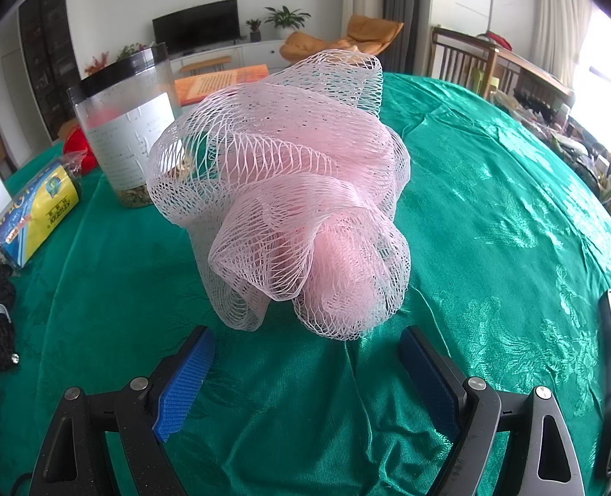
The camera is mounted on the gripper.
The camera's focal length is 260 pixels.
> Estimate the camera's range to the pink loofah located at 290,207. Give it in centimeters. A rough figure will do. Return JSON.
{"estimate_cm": 8}
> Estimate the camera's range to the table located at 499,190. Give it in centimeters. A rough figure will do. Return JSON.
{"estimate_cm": 19}
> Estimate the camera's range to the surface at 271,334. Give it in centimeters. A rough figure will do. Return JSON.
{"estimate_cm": 12}
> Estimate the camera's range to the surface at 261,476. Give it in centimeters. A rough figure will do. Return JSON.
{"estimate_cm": 7}
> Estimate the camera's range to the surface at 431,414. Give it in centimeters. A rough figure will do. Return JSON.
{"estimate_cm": 7}
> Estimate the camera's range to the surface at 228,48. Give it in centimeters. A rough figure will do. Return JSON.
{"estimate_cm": 191}
